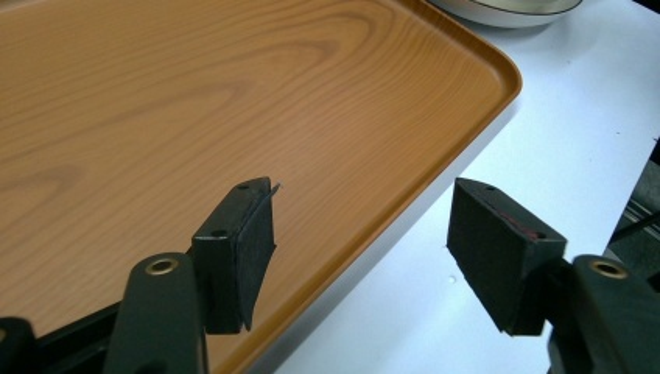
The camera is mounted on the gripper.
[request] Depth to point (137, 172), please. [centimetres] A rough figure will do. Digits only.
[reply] 17
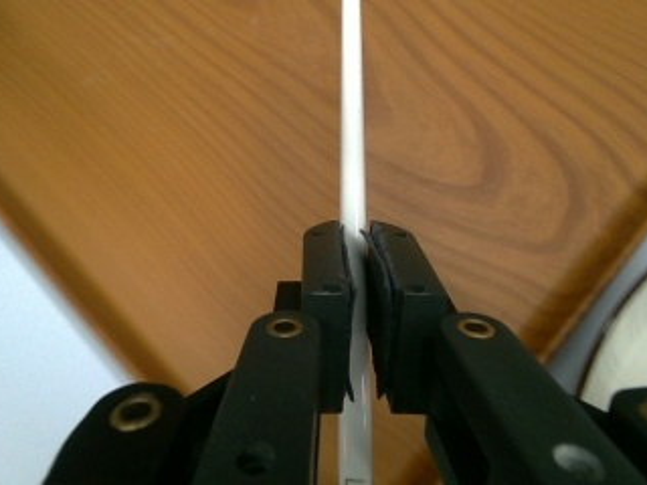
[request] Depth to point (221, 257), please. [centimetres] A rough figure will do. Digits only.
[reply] 14
